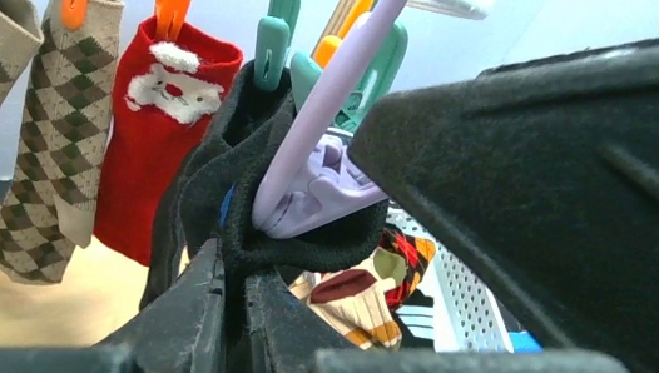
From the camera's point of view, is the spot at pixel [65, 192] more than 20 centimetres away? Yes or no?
Yes.
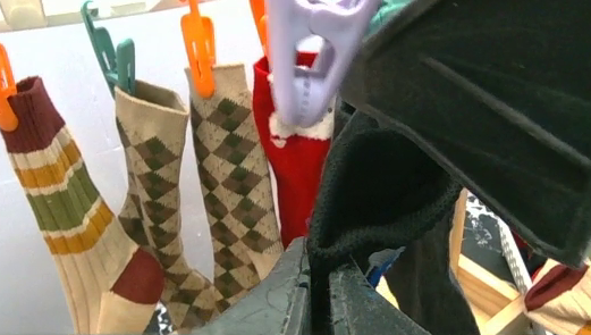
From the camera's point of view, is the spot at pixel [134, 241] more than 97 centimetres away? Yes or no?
No.
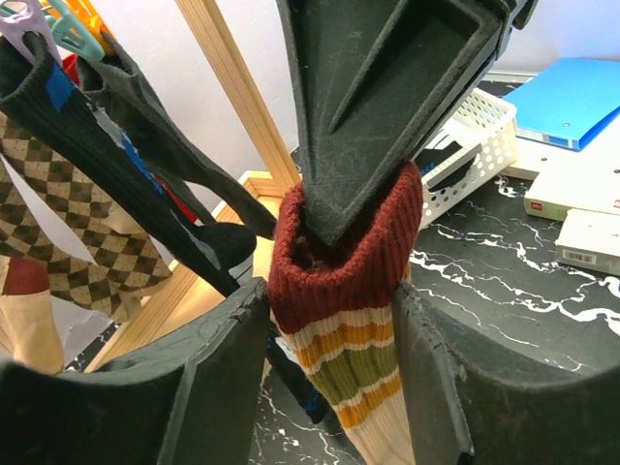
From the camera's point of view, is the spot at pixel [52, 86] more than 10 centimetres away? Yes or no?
Yes.
